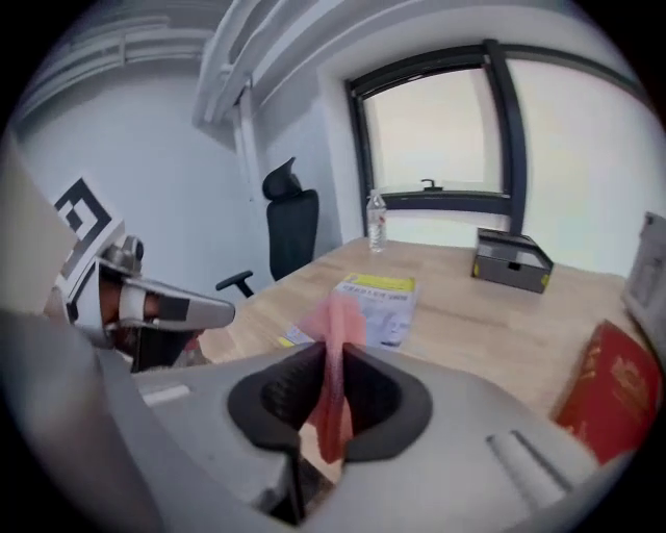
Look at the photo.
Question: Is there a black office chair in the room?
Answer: Yes, by the wall.

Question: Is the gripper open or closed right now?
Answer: Closed on something pink.

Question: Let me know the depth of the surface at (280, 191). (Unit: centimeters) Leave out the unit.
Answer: 73.5

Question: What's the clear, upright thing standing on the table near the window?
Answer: It's a plastic bottle.

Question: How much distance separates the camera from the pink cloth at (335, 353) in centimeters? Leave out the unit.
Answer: 9.6

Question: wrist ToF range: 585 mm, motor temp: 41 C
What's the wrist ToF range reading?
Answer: The wrist ToF range reads 585 mm.

